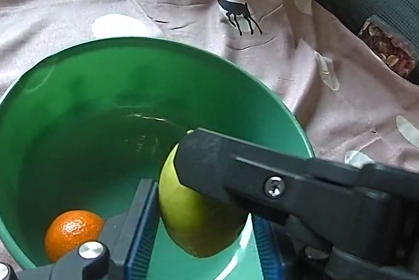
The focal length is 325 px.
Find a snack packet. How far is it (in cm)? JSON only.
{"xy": [390, 43], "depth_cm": 50.6}
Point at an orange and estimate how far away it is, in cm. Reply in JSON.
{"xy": [73, 233], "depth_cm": 15.7}
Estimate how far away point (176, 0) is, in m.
0.45
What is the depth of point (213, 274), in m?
0.20
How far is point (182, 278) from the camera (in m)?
0.20
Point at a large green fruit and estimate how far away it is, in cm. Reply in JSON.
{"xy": [194, 228], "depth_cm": 10.1}
